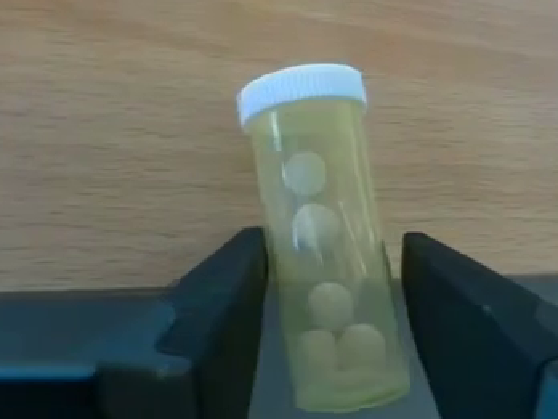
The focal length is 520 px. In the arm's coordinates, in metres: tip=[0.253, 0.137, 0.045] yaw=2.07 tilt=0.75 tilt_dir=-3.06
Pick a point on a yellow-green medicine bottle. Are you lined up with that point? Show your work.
Yellow-green medicine bottle: at (305, 101)
Where the gripper would land if lowered vertically: (334, 253)
Error right in the picture ~ -0.012 m
Error up in the picture ~ 0.026 m
Picture right, in the arm's axes = (cos(yaw), sin(yaw)) = (cos(2.07), sin(2.07)) = (-0.479, 0.878)
Picture up, in the arm's axes = (-sin(yaw), cos(yaw)) = (-0.878, -0.479)
Move = error right * picture right + error up * picture up = -0.012 * (-0.479, 0.878) + 0.026 * (-0.878, -0.479) = (-0.017, -0.023) m
New position = tip + move = (0.253, 0.137) + (-0.017, -0.023) = (0.236, 0.114) m
Length of the move = sqrt((-0.017)**2 + (-0.023)**2) = 0.029 m
Lined up (within 0.02 m)? 0.029 >= 0.02, so no
